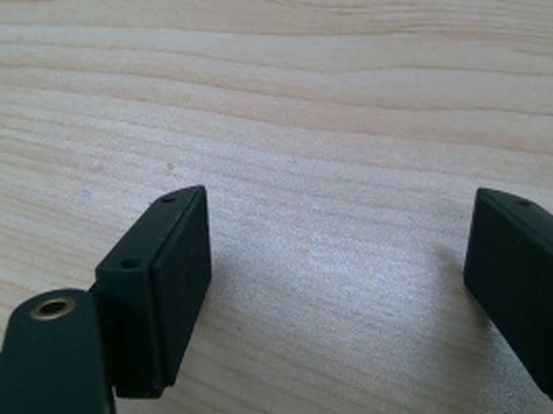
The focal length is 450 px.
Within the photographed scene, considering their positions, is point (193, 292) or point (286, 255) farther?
point (286, 255)

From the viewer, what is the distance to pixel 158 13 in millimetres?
154

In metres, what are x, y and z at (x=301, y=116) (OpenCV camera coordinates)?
(0.007, -0.026, 0.130)

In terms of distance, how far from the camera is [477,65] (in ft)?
0.451

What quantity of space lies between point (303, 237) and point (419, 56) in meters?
0.073

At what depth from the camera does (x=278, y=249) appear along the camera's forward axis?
11.0 centimetres

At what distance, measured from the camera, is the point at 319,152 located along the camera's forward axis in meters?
0.124

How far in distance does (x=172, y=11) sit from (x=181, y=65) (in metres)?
0.026

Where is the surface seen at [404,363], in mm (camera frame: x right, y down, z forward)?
(28, 34, 96)

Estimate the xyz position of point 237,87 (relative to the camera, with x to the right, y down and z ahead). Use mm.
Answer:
(-12, -36, 136)

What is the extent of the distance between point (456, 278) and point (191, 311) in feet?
0.205

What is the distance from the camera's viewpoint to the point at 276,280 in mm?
107

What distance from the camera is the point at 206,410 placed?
9.4 centimetres

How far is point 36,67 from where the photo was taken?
5.65 inches

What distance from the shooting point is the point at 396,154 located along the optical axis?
12.2 centimetres

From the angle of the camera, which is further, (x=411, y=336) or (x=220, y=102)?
(x=220, y=102)

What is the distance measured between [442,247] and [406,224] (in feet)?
0.033

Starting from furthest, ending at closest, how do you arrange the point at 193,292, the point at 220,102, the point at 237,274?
1. the point at 220,102
2. the point at 237,274
3. the point at 193,292

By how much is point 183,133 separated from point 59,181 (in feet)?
0.115

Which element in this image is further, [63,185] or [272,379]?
[63,185]

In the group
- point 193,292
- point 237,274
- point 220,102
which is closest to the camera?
point 193,292

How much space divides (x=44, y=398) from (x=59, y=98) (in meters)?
0.110

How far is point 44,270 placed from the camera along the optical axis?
0.363ft
